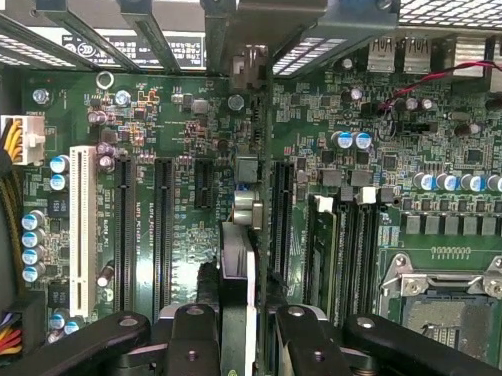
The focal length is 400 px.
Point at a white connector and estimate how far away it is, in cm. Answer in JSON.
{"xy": [81, 154], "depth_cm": 19.3}
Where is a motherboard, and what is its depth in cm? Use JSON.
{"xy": [398, 221], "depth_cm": 21.2}
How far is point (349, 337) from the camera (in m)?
0.099
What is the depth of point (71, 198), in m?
0.194
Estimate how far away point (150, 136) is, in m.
0.204
